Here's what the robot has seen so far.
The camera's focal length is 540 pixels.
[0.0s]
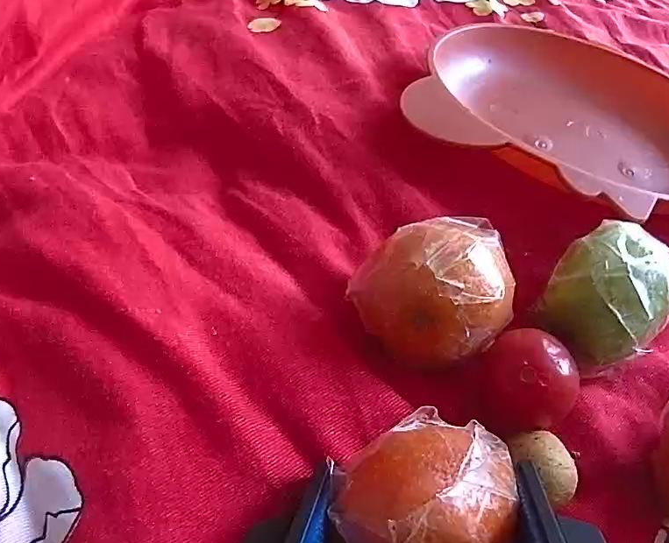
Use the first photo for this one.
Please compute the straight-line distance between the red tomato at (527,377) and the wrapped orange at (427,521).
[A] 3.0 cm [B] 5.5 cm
B
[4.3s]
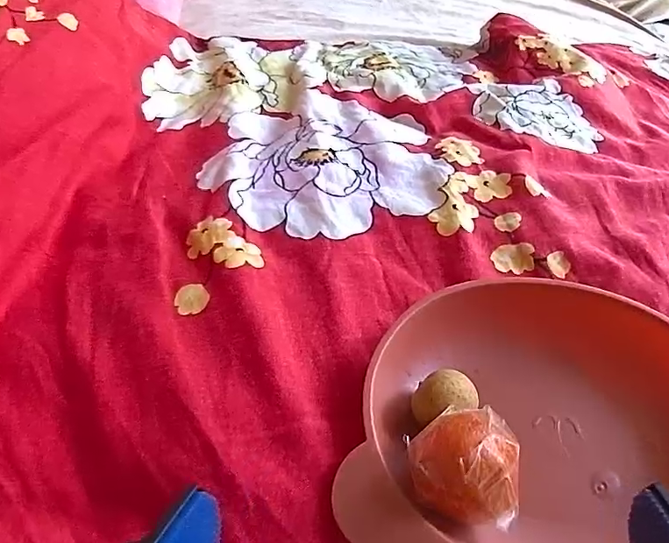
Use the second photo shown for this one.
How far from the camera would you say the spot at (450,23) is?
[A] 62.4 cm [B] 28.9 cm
A
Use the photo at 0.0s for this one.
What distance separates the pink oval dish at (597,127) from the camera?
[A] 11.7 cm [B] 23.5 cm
B
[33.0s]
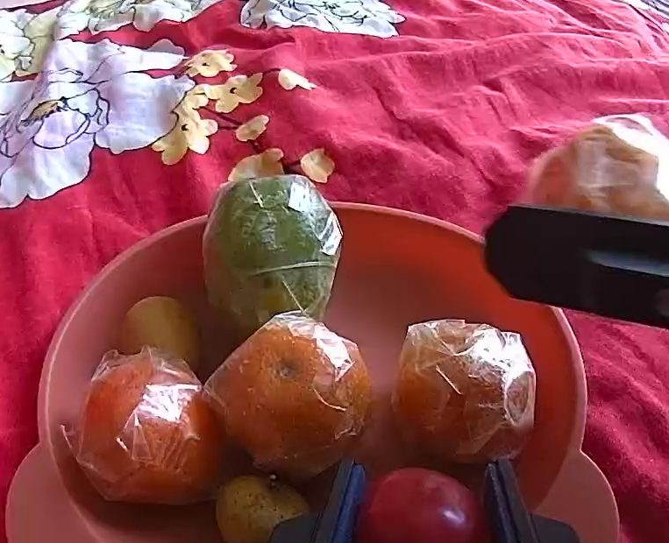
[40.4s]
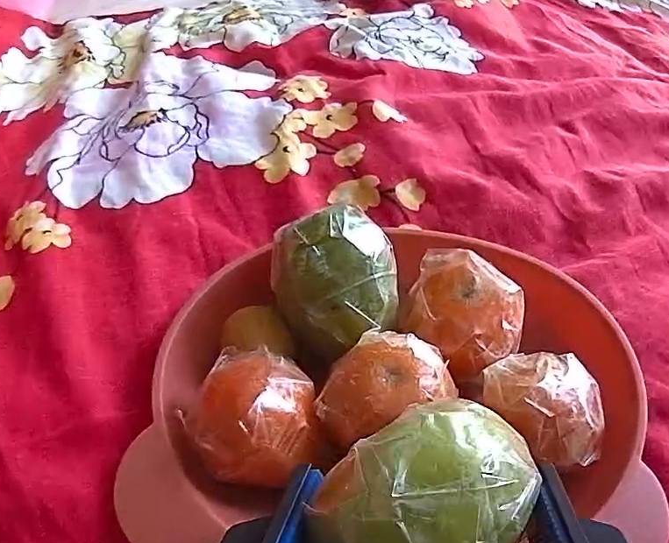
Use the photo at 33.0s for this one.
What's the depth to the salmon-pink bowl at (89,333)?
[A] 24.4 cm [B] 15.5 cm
B
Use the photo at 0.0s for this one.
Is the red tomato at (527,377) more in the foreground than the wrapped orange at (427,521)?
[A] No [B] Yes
A
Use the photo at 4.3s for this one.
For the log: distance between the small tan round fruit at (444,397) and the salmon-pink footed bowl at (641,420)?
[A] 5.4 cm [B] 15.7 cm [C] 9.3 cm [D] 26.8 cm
C
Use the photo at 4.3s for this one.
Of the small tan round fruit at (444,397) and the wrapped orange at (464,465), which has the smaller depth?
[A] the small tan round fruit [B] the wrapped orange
B
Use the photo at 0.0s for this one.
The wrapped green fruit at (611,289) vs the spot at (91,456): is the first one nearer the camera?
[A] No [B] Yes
A
